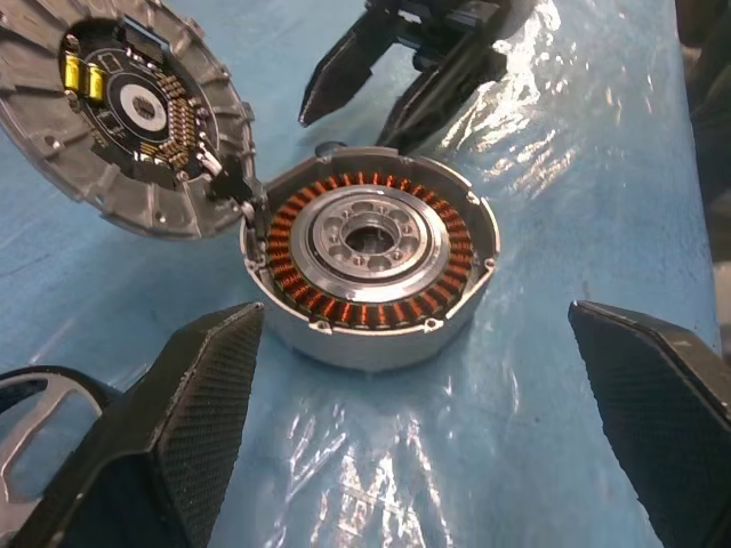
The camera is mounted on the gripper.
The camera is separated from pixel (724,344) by 172 millimeters.
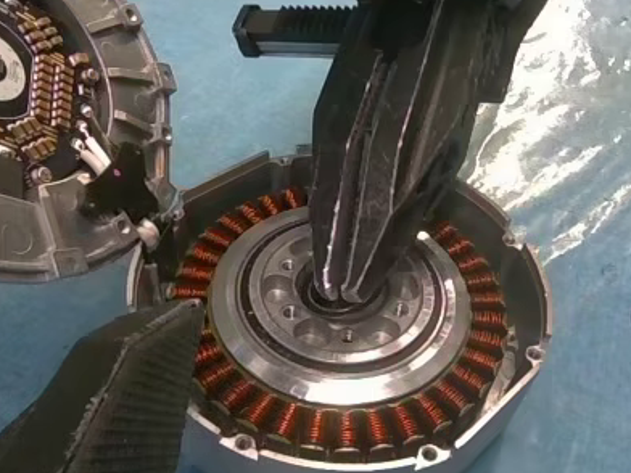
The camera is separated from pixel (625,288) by 179 millimeters.
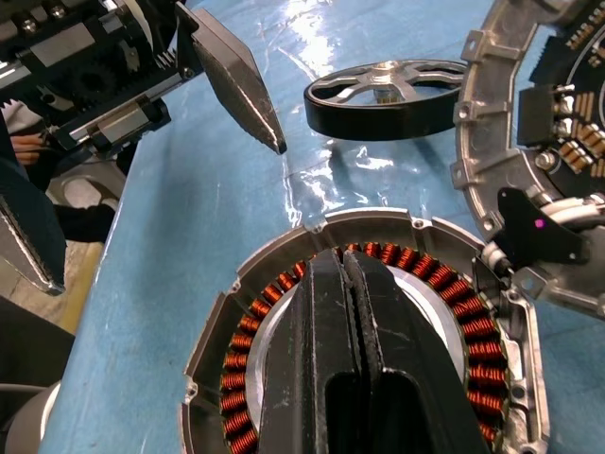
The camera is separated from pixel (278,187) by 197 millimeters.
